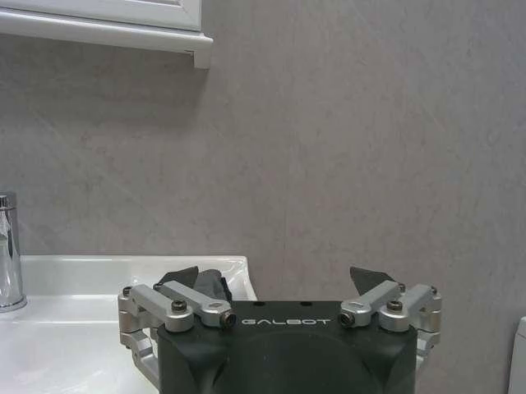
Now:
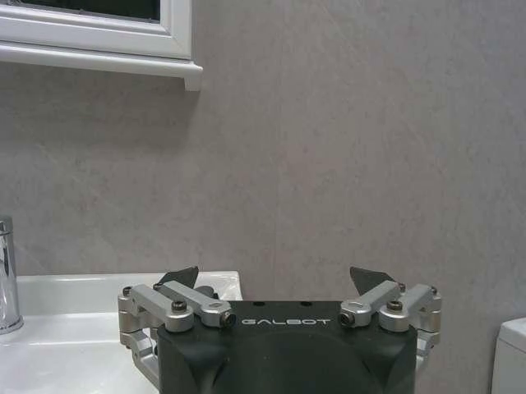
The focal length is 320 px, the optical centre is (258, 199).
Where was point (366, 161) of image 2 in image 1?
[381, 144]
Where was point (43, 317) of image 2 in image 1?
[46, 297]
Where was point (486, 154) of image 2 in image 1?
[507, 140]
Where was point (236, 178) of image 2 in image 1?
[245, 160]
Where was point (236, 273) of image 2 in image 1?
[244, 258]
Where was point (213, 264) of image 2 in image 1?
[220, 248]
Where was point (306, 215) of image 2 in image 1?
[318, 200]
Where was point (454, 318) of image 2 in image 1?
[469, 311]
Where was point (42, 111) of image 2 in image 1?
[48, 86]
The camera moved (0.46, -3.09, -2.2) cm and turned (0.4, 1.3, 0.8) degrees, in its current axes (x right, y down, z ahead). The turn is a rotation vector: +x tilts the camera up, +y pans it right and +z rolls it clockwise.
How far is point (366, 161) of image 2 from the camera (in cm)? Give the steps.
Same point in image 1: (381, 144)
Lens distortion: small
Without the rotation = (381, 144) rotated by (-0.4, -1.3, -0.8) degrees = (372, 145)
Disparity in y = 145 - 161 = -16 px
Pixels from centre = 145 - 199 = -54 px
Depth = (focal length * move down - pixels from centre * move ahead) / disparity = (320 * (-3.09) - (-54) * (-2.2)) / (-16) = (-988.8 - 118.8) / (-16) = -1107.6 / (-16) = 69.2 cm
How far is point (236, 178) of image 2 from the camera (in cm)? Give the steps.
Same point in image 1: (245, 160)
Lens distortion: small
Without the rotation = (245, 160) rotated by (-0.4, -1.3, -0.8) degrees = (237, 162)
Disparity in y = 162 - 178 = -16 px
Pixels from centre = 162 - 199 = -37 px
Depth = (focal length * move down - pixels from centre * move ahead) / disparity = (320 * (-3.09) - (-37) * (-2.2)) / (-16) = (-988.8 - 81.4) / (-16) = -1070.2 / (-16) = 66.9 cm
